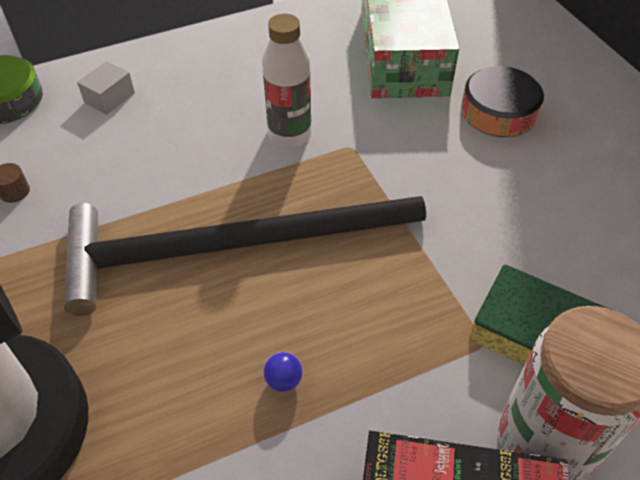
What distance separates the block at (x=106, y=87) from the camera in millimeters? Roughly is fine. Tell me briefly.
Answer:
Roughly 758 mm from the viewpoint.
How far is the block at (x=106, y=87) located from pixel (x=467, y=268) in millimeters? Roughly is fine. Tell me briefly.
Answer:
Close to 435 mm.
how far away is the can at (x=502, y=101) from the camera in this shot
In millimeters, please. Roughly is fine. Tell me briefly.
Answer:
That's 733 mm.
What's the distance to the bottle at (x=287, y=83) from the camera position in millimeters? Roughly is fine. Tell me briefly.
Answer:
I'd say 674 mm.
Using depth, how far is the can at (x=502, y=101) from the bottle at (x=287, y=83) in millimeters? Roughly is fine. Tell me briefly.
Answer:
Somewhere around 233 mm.
